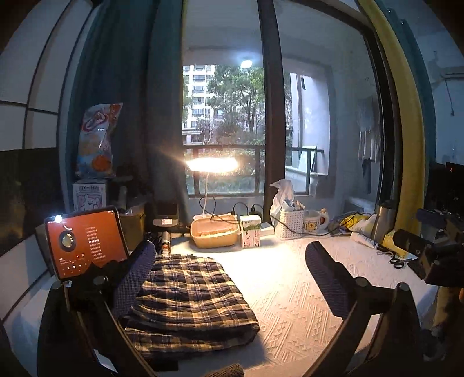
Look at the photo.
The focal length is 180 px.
Ranking the tan tub and the red-screened tablet by distance from the camera, which comes out farther?

the tan tub

Which is farther out, the lit desk lamp or the mug?

the mug

What's the camera depth reading for the carton?

57.9 cm

I want to know how far the white textured tablecloth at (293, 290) is from the camera.

36.9 cm

